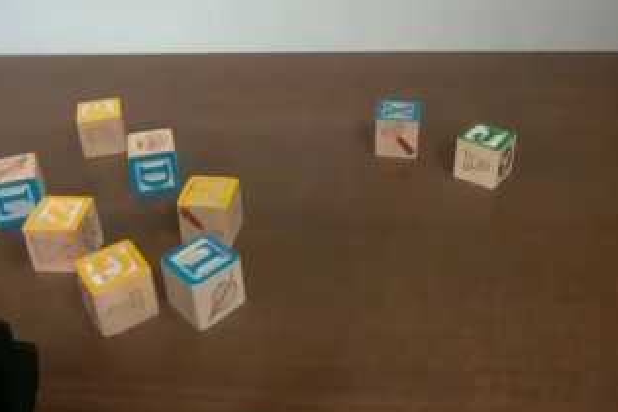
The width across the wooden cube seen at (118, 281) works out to 3.2 centimetres.
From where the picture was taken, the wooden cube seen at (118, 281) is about 31.2 centimetres away.
